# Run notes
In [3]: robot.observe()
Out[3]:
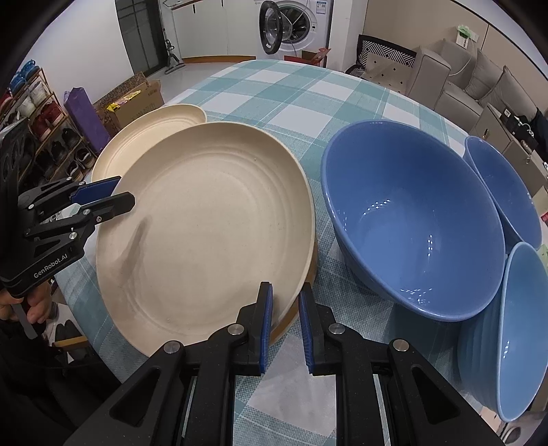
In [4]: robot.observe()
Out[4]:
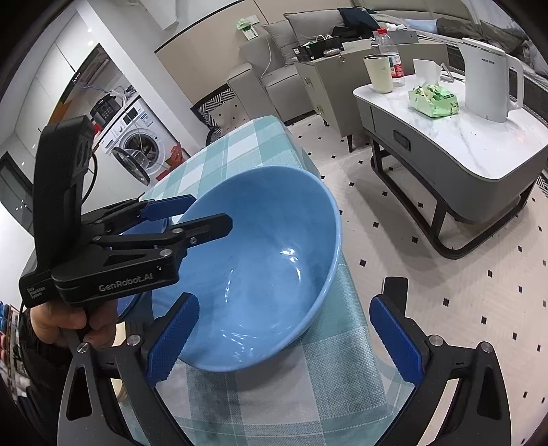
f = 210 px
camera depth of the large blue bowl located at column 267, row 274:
7.9 inches.
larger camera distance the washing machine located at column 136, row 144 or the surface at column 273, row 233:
The washing machine located at column 136, row 144.
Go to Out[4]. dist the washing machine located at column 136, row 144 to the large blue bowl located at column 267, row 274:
73.6 inches.
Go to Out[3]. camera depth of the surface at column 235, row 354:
2.7 inches.
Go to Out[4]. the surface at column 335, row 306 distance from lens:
7.0 inches.
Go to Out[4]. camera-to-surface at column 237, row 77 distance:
39.3 inches.
